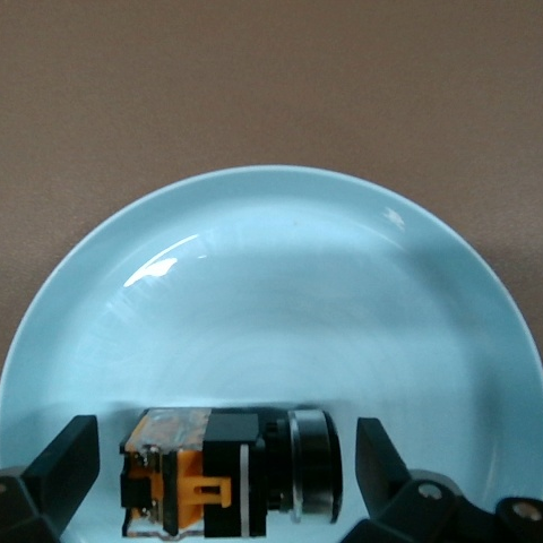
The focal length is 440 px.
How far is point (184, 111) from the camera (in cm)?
16.3
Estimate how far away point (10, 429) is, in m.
0.146
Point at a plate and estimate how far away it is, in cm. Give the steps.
Pixel: (257, 285)
Opposite edges: (8, 354), (537, 354)
Span in the image = 537 - 8 = 529 px
Real span ≈ 17.5 cm
Depth = focal length × real span / span in the image = 440 × 17.5 / 529 = 14.6 cm
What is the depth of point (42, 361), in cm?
14.9
